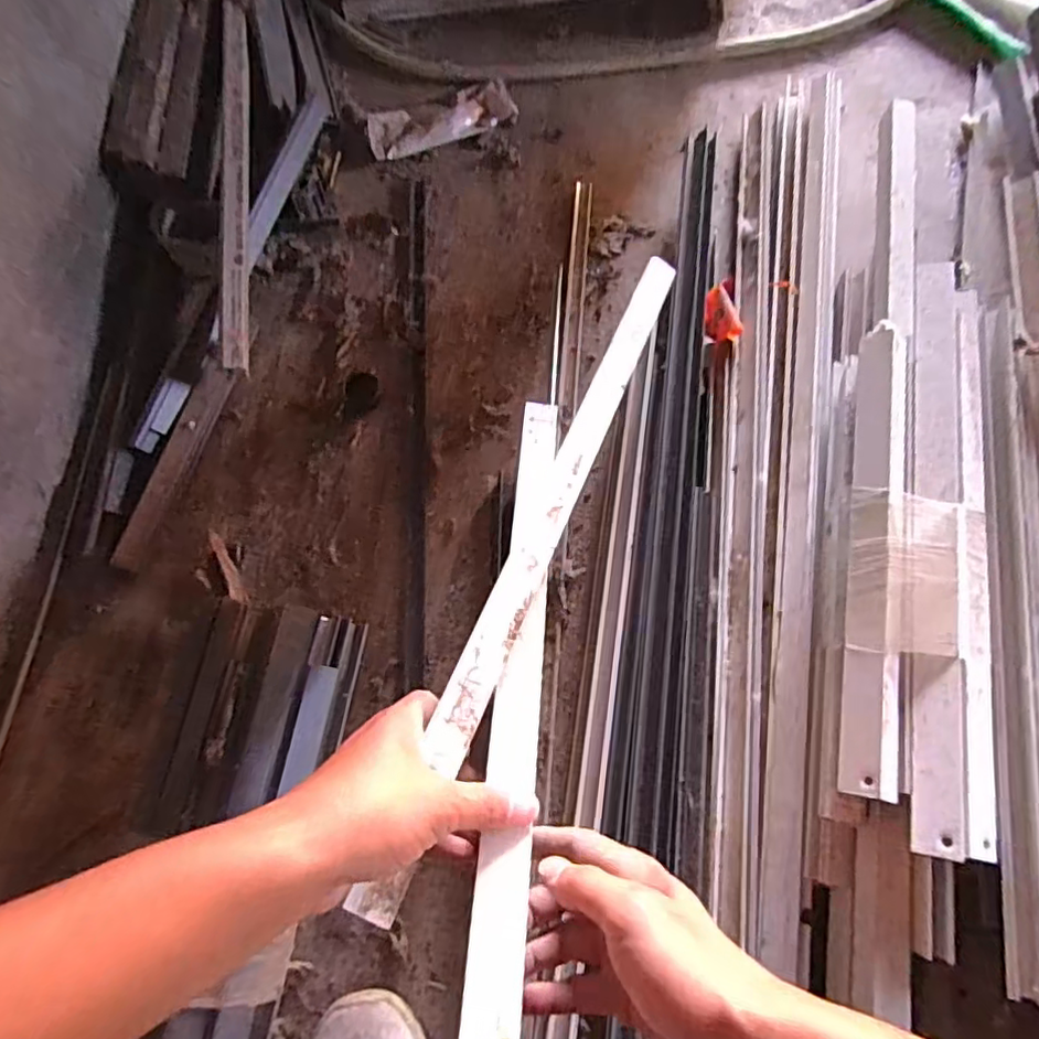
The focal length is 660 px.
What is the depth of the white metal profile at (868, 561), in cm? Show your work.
Endpoints: (884, 321), (865, 798)
True span ≈ 35.2 cm
Span in the image = sqrt((884 - 865)^2 + (798 - 321)^2) = 477 px
Distance = focal length * true span / span in the image = 660 * 35.2 / 477 = 48.7 cm
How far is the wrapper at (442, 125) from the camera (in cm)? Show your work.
Endpoints: (368, 141), (514, 102)
True span ≈ 18.9 cm
Span in the image = sqrt((514 - 368)^2 + (141 - 102)^2) = 151 px
Distance = focal length * true span / span in the image = 660 * 18.9 / 151 = 82.6 cm
